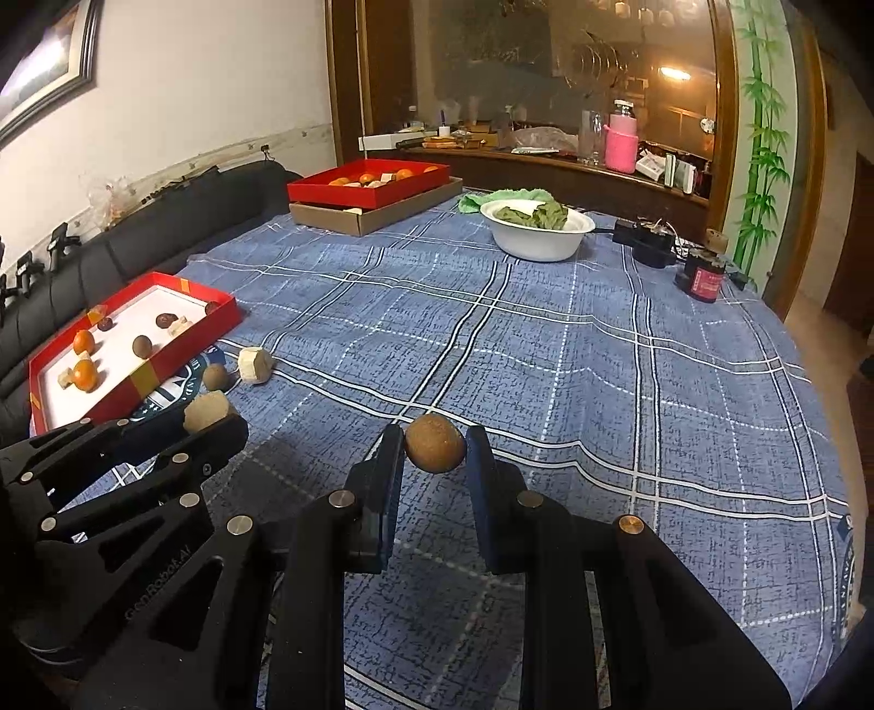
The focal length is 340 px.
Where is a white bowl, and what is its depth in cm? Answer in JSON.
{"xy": [526, 242], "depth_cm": 37.0}
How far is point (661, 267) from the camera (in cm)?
39.5
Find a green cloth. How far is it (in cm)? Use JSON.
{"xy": [468, 203], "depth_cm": 56.6}
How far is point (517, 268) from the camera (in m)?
0.378
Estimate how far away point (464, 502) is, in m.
0.163
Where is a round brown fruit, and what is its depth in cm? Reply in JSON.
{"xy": [435, 444], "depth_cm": 11.0}
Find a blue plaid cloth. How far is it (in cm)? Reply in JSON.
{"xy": [629, 395], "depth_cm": 21.5}
